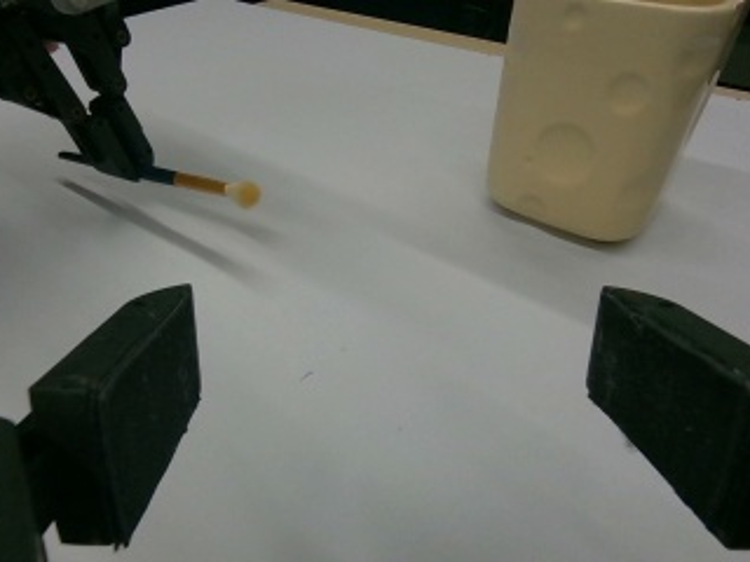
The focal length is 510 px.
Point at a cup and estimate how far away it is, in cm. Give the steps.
Pixel: (612, 62)
Edges: (501, 94), (693, 123)
Size in the image = sqrt((693 - 501)^2 + (123 - 94)^2) = 194 px
True size: about 7.9 cm
Distance = focal length * true size / size in the image = 510 * 7.9 / 194 = 20.8 cm
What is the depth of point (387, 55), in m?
0.479
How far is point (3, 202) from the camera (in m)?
0.300
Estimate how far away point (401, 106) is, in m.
0.389
